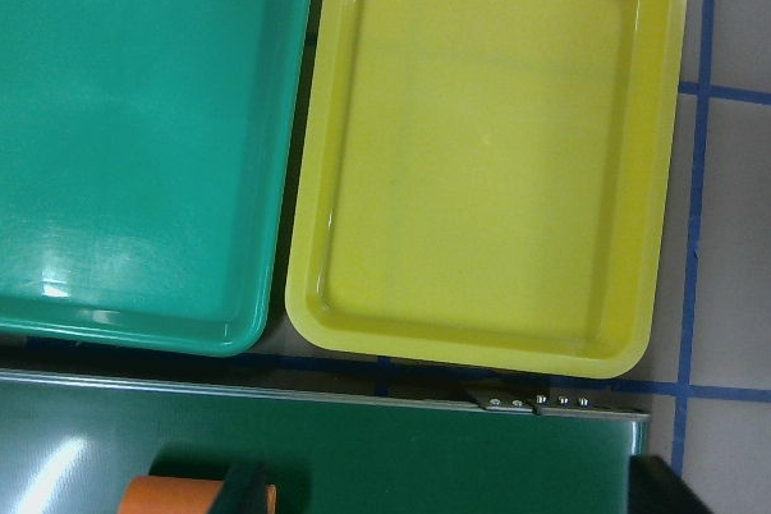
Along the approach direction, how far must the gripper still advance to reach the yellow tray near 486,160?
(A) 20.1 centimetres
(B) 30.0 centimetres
B
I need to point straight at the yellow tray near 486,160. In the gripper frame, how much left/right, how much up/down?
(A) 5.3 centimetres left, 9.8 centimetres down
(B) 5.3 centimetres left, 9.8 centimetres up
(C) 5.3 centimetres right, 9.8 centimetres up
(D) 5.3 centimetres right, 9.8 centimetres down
C
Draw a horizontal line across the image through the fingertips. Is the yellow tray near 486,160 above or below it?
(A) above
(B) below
A
